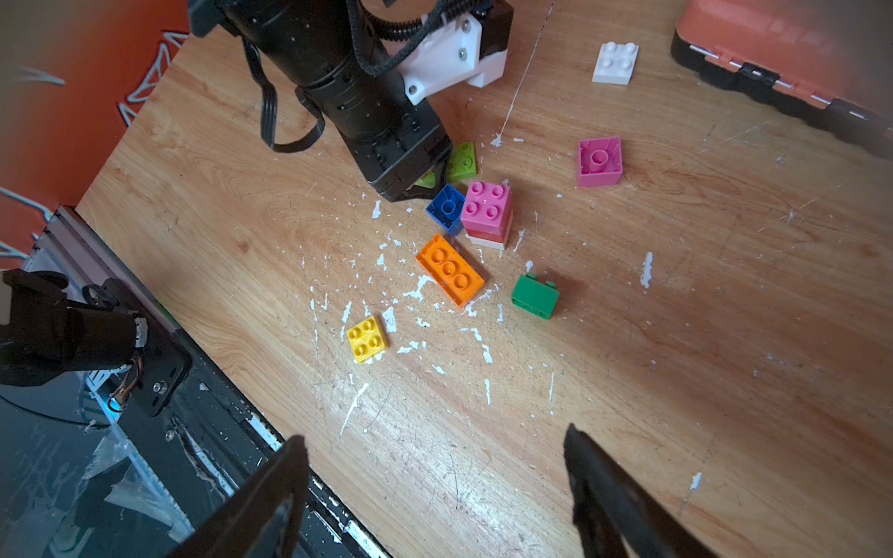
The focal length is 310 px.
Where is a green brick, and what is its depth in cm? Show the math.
Pixel: (535, 297)
Edge pixels: (515, 286), (555, 303)
Size in pixels = sqrt((555 - 515)^2 + (303 - 286)^2) = 43 px
Real size ≈ 3.2 cm
Depth = focal length * real size / size in pixels = 310 * 3.2 / 43 = 23.1 cm
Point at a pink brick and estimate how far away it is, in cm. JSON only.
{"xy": [600, 159], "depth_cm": 26.8}
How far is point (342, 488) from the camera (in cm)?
27.9
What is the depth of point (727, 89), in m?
0.262
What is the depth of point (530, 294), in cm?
24.1
